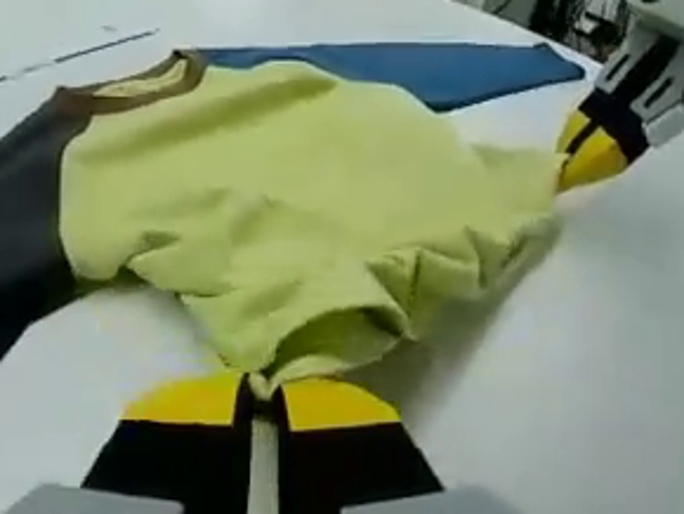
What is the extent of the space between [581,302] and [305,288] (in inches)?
6.73

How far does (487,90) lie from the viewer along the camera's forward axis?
44.3cm

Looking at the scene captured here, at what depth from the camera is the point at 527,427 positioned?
0.209 m

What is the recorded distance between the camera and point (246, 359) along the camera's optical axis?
0.621 ft

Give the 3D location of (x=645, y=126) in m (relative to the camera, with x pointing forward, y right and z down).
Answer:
(0.253, 0.186, -0.067)

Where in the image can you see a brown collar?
[137, 86]

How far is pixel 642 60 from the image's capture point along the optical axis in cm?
26.5

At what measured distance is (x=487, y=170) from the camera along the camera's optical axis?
11.59 inches

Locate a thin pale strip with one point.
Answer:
(29,69)

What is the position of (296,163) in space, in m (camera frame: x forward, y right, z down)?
(0.298, -0.028, -0.057)

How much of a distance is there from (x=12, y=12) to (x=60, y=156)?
1.145ft

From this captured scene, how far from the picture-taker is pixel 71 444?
0.166 meters

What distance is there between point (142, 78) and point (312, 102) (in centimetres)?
14.7

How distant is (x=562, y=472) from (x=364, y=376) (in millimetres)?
104

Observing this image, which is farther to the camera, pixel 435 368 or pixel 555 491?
pixel 435 368

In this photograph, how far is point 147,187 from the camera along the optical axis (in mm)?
268

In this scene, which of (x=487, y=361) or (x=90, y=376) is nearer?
(x=90, y=376)

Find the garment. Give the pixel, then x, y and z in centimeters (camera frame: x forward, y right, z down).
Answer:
[279, 211], at (25.5, -3.2, -2.4)

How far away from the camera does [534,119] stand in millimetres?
425

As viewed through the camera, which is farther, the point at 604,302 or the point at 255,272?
the point at 604,302
